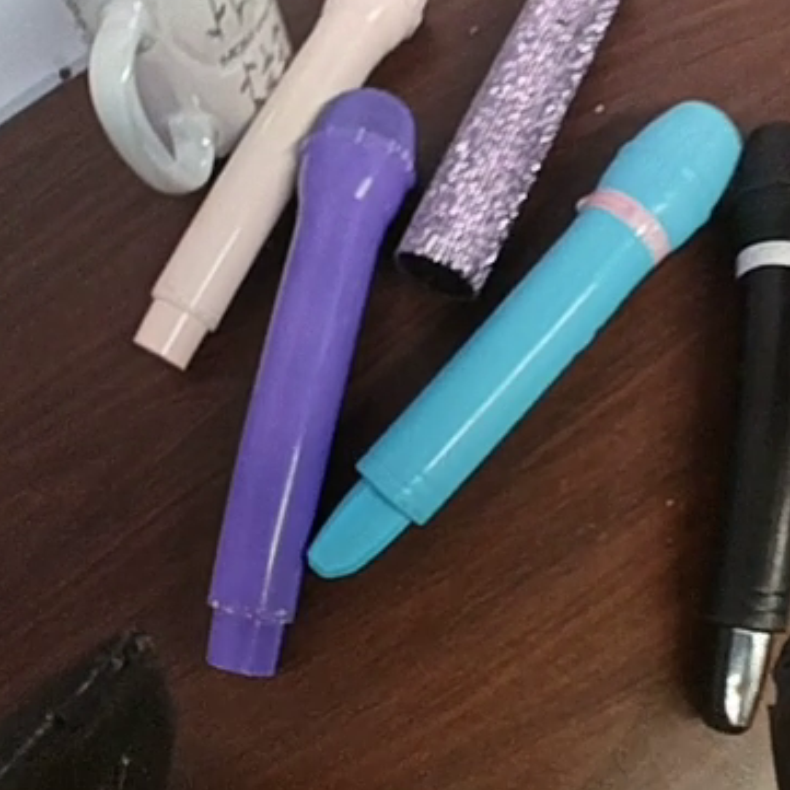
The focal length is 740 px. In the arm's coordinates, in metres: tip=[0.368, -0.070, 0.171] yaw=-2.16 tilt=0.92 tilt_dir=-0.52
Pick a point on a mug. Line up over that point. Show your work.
Mug: pixel (173, 16)
Going straight down, the gripper lands at: (509, 674)
Error right in the picture: about -0.121 m
Error up in the picture: about 0.223 m
Picture right, in the arm's axes = (cos(yaw), sin(yaw)) = (cos(-2.16), sin(-2.16)) = (-0.556, -0.831)
Picture up, in the arm's axes = (-sin(yaw), cos(yaw)) = (0.831, -0.556)
Move = error right * picture right + error up * picture up = -0.121 * (-0.556, -0.831) + 0.223 * (0.831, -0.556) = (0.253, -0.023) m
New position = tip + move = (0.368, -0.070) + (0.253, -0.023) = (0.621, -0.093) m
Distance to move = sqrt(0.253^2 + (-0.023)^2) = 0.254 m
Lined up already (within 0.02 m)? 0.254 >= 0.02, so no
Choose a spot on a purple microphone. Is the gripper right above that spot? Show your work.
Purple microphone: pixel (359, 149)
Going straight down, the gripper lands at: (509, 674)
Error right in the picture: about -0.053 m
Error up in the picture: about 0.191 m
Picture right, in the arm's axes = (cos(yaw), sin(yaw)) = (cos(-2.16), sin(-2.16)) = (-0.556, -0.831)
Picture up, in the arm's axes = (-sin(yaw), cos(yaw)) = (0.831, -0.556)
Move = error right * picture right + error up * picture up = -0.053 * (-0.556, -0.831) + 0.191 * (0.831, -0.556) = (0.188, -0.062) m
New position = tip + move = (0.368, -0.070) + (0.188, -0.062) = (0.556, -0.132) m
Distance to move = sqrt(0.188^2 + (-0.062)^2) = 0.198 m
Lined up (within 0.02 m)? 0.198 >= 0.02, so no
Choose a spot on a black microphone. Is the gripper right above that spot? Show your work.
Black microphone: pixel (782, 202)
Going straight down, the gripper lands at: (509, 674)
Error right in the picture: about 0.110 m
Error up in the picture: about 0.164 m
Picture right, in the arm's axes = (cos(yaw), sin(yaw)) = (cos(-2.16), sin(-2.16)) = (-0.556, -0.831)
Picture up, in the arm's axes = (-sin(yaw), cos(yaw)) = (0.831, -0.556)
Move = error right * picture right + error up * picture up = 0.110 * (-0.556, -0.831) + 0.164 * (0.831, -0.556) = (0.075, -0.183) m
New position = tip + move = (0.368, -0.070) + (0.075, -0.183) = (0.443, -0.253) m
Distance to move = sqrt(0.075^2 + (-0.183)^2) = 0.198 m
Lined up (within 0.02 m)? 0.198 >= 0.02, so no
